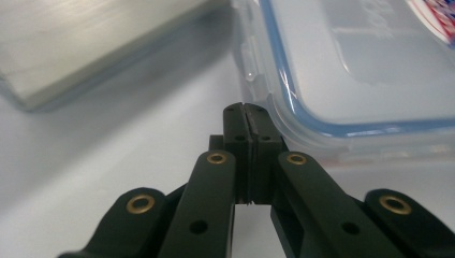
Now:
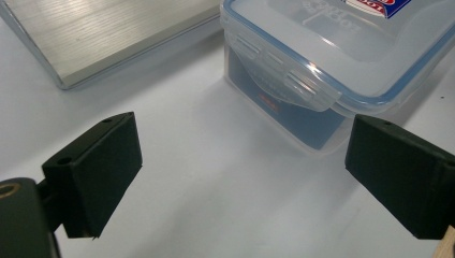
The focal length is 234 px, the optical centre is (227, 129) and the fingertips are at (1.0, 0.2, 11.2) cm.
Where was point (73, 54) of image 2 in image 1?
[37, 57]
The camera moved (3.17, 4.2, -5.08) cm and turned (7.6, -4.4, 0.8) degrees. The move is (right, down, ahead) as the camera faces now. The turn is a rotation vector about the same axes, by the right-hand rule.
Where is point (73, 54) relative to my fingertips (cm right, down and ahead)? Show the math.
Same point in image 1: (37, 57)
Lens distortion: small
Corrected for the turn = (37, 57) rotated by (-7.6, 4.4, -0.8) degrees = (69, 95)
Shift in y = 95 - 54 = 41 px
Pixels from centre = 95 - 129 = -34 px
Depth = (focal length * move down - pixels from centre * move ahead) / shift = (234 * 4.2 - (-34) * (-5.08)) / 41 = (982.8 - 172.72) / 41 = 810.08 / 41 = 19.8 cm
Right of the camera ~ -13.2 cm
Down from the camera ~ -6.4 cm
From the fingertips = (right, down, depth) - fingertips = (-13.2, -6.4, 19.8) - (1.0, 0.2, 11.2) = (-14.2, -6.6, 8.6) cm
Between the fingers? no
